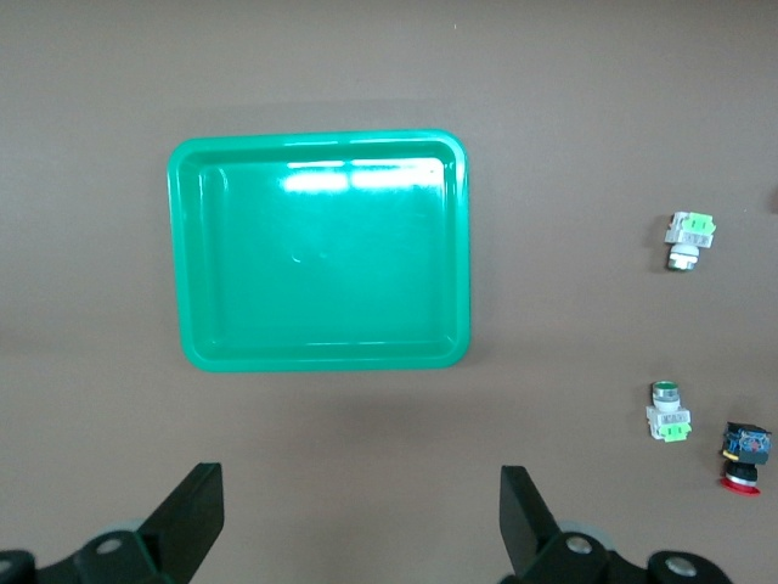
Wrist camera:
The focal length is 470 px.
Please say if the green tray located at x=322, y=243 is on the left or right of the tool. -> Left.
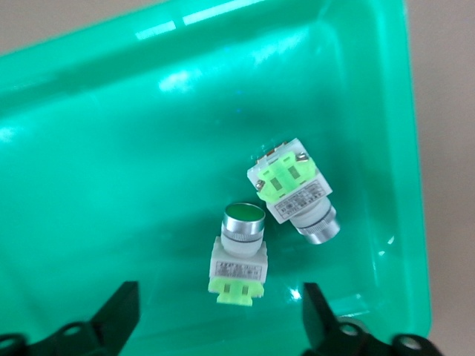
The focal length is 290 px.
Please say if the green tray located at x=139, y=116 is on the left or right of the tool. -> Left.
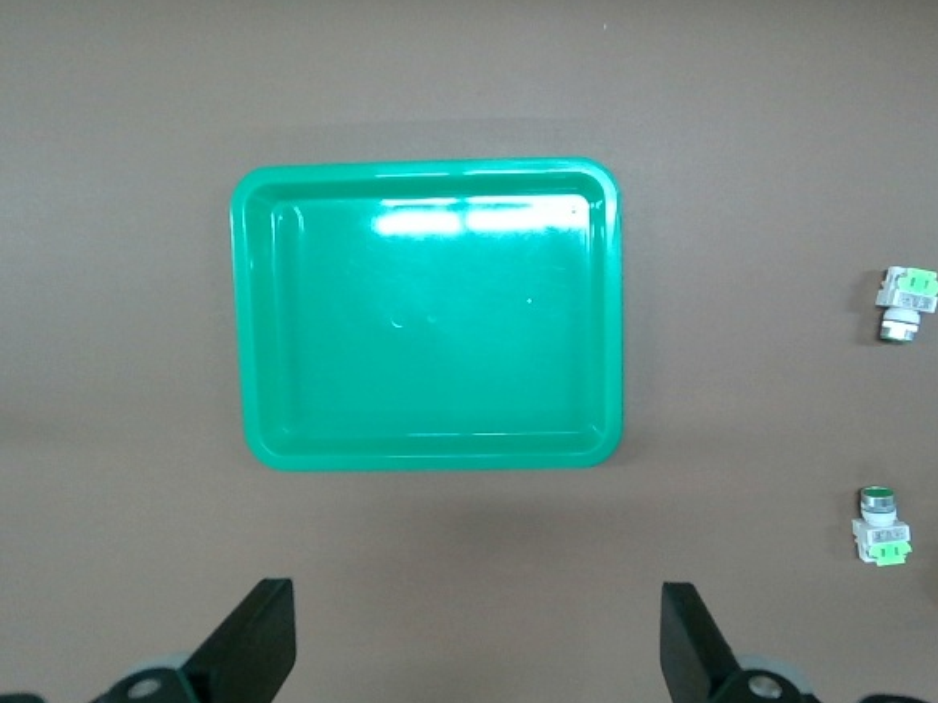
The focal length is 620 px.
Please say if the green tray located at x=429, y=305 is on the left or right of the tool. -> Left.
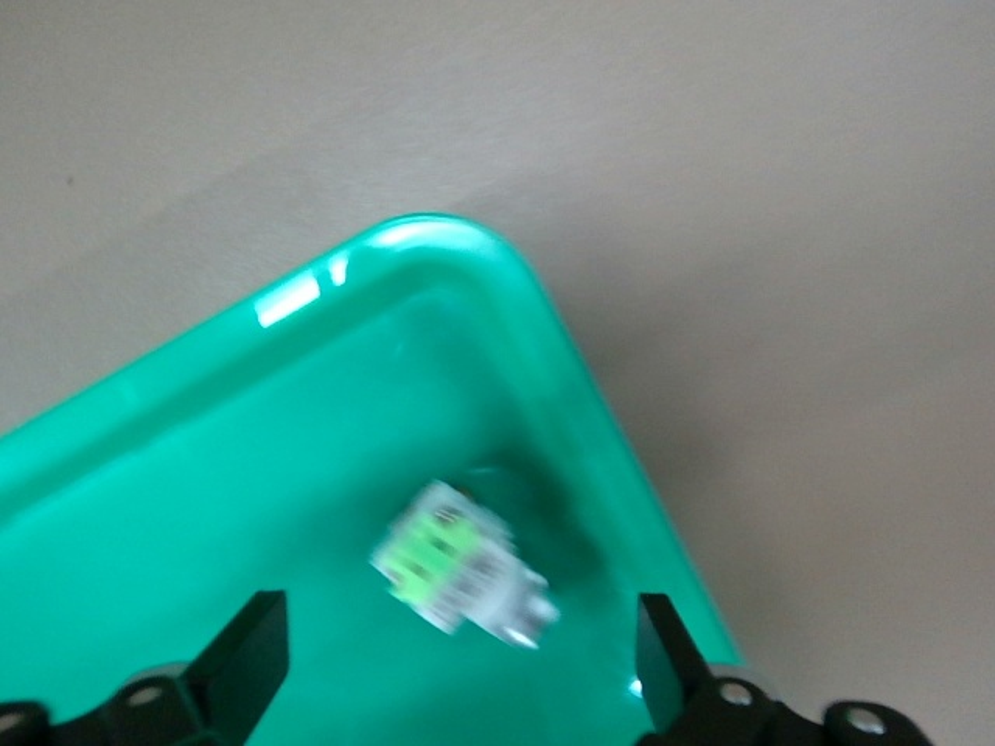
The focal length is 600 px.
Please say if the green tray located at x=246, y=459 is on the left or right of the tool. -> Left.
